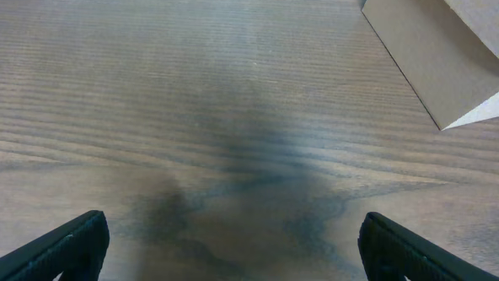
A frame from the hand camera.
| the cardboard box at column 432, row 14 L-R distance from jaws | right 14.0 cm |
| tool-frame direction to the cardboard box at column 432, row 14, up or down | up |
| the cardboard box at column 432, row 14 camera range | 18.7 cm |
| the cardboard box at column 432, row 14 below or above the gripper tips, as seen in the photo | above |
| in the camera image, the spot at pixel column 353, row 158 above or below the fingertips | above |
